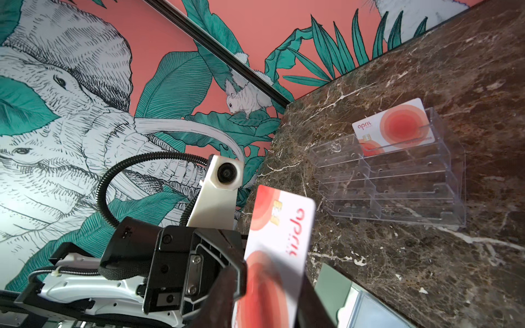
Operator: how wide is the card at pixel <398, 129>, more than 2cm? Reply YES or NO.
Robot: YES
